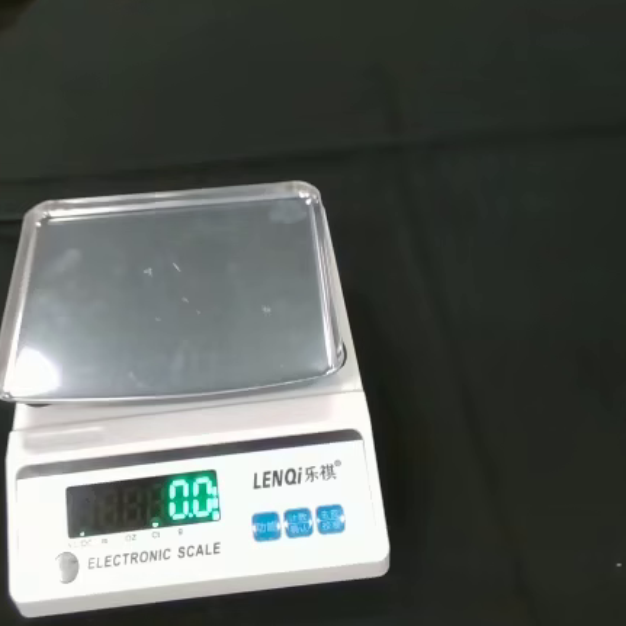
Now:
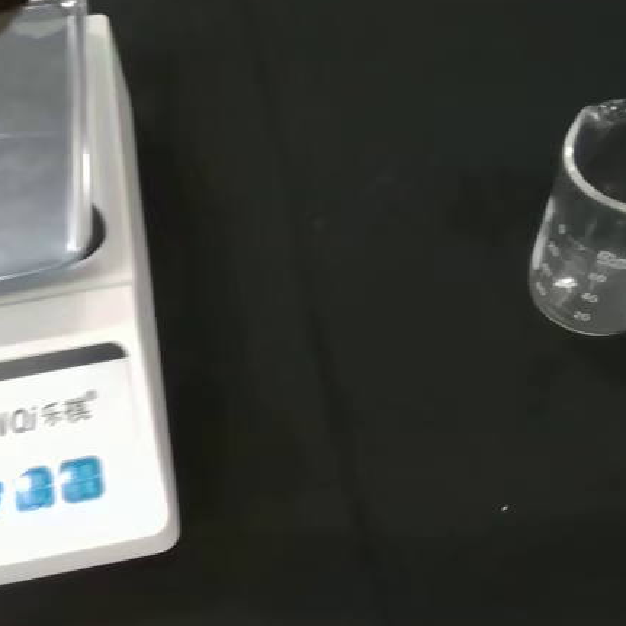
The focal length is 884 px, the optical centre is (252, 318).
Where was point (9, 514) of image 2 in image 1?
[282, 539]
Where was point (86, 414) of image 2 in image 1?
[334, 475]
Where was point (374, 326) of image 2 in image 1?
[516, 434]
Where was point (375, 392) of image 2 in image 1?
[520, 481]
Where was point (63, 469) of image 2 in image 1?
[318, 511]
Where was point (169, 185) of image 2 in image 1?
[359, 325]
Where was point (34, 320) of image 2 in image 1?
[299, 410]
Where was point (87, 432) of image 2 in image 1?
[335, 487]
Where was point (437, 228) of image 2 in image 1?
[560, 368]
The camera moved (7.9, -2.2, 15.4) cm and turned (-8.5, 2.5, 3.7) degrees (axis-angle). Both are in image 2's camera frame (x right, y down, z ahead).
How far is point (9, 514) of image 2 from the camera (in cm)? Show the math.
Match in image 1: (282, 539)
Lens distortion: small
With the camera's turn undone = (282, 539) rotated by (8.5, -2.5, -3.7) degrees = (253, 403)
Shift in x = 253 - 9 = 244 px
Pixels from centre = 253 - 252 = 1 px
Depth = (focal length * move right - pixels from centre * move ahead) / shift = (884 * 7.9 - 1 * 15.4) / 244 = (6983.6 - 15.4) / 244 = 6968.2 / 244 = 28.6 cm
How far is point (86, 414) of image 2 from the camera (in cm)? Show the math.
Match in image 1: (334, 475)
Lens distortion: small
With the camera's turn undone = (334, 475) rotated by (8.5, -2.5, -3.7) degrees = (300, 338)
Shift in x = 300 - 86 = 214 px
Pixels from centre = 300 - 252 = 48 px
Depth = (focal length * move right - pixels from centre * move ahead) / shift = (884 * 7.9 - 48 * 15.4) / 214 = (6983.6 - 739.2) / 214 = 6244.4 / 214 = 29.2 cm
